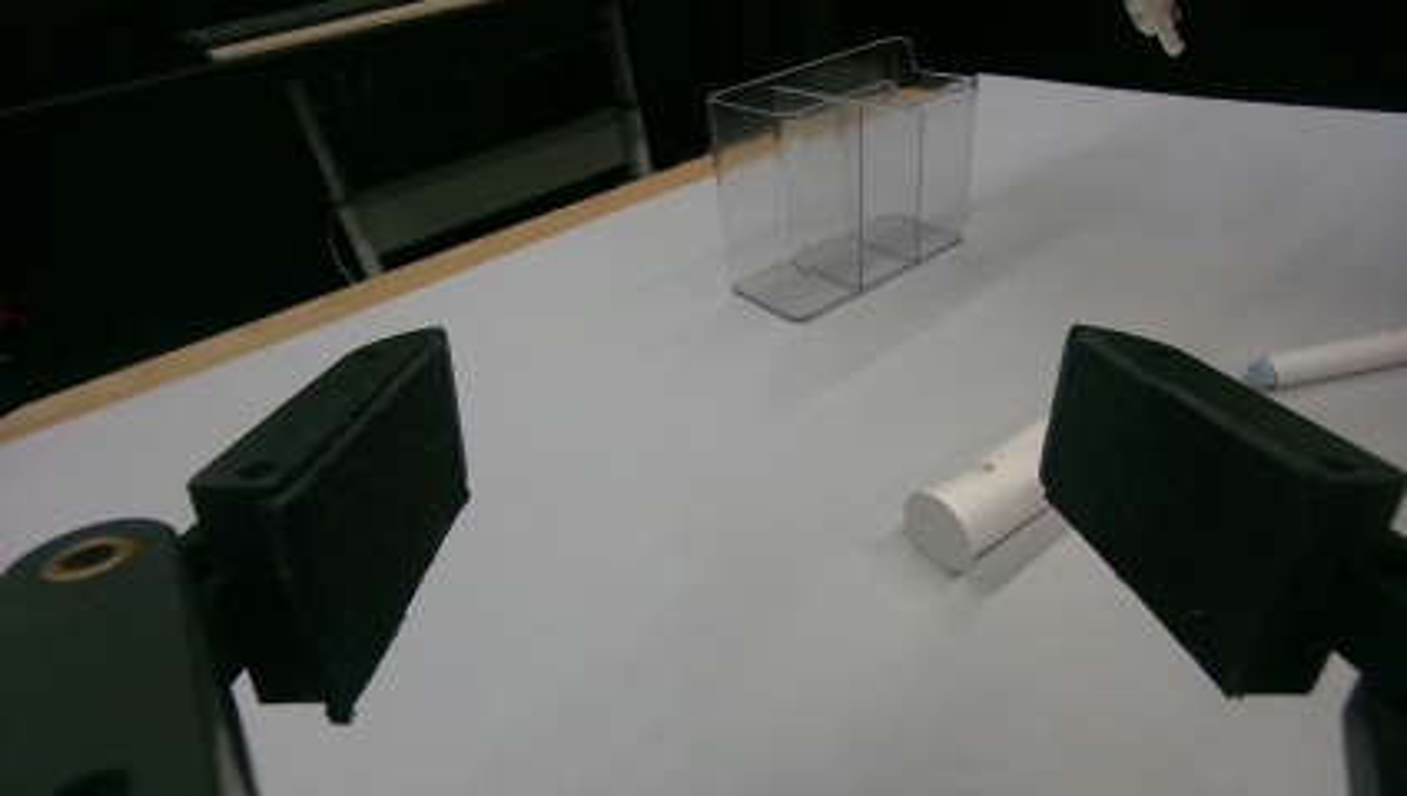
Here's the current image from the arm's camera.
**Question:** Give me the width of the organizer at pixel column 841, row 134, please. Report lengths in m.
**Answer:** Looks like 0.133 metres.

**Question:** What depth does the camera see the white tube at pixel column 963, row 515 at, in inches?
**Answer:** 8.3 inches, roughly.

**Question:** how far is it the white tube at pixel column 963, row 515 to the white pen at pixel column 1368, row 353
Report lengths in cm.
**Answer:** Approximately 18.7 centimetres.

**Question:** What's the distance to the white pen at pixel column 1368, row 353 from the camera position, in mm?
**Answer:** Somewhere near 266 millimetres.

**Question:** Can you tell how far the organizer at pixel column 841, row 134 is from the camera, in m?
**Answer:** Estimated at 0.317 metres.

